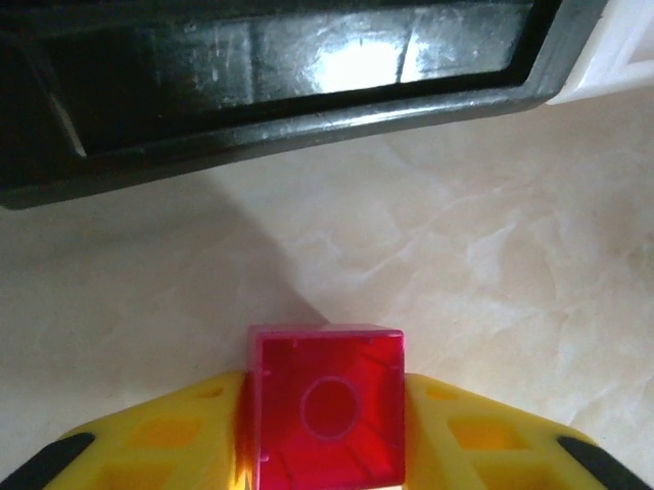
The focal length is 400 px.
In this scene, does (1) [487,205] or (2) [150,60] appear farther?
(1) [487,205]

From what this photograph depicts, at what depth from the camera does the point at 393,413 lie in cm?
8.2

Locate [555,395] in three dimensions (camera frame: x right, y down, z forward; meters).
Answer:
(0.074, 0.046, 0.125)

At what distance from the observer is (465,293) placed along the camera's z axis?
0.392 feet

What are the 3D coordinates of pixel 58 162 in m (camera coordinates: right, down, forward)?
(-0.040, -0.013, 0.061)

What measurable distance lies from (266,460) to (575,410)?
0.346 feet

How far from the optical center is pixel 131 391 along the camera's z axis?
9.1cm

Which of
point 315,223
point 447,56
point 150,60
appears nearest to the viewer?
point 150,60

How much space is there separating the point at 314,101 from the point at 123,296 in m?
0.062

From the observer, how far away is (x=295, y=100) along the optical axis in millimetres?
72

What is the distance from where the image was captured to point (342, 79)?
0.074 meters

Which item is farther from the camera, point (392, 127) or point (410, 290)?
point (410, 290)

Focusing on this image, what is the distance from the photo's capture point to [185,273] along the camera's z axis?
97 mm

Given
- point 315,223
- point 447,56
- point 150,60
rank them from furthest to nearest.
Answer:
point 315,223 > point 447,56 > point 150,60

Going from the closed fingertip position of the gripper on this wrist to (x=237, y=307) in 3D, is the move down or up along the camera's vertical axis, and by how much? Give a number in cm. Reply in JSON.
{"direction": "up", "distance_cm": 1.9}

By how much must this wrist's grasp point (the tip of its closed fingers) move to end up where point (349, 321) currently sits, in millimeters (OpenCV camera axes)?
(7, -15, 14)

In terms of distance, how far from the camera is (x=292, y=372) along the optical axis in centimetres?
7.9

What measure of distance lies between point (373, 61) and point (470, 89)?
0.084 ft

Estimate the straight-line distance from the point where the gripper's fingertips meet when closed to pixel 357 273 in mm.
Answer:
33

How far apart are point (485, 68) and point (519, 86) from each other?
0.011 m

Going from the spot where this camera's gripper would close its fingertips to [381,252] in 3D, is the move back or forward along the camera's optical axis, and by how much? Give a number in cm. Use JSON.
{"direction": "forward", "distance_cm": 1.9}

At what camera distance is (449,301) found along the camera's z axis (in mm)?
118

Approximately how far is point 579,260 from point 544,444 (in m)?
0.092

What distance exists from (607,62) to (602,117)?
2.36 inches

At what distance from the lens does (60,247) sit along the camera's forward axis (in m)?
0.090

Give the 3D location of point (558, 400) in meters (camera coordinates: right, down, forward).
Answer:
(0.075, 0.048, 0.125)

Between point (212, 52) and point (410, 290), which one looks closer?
point (212, 52)
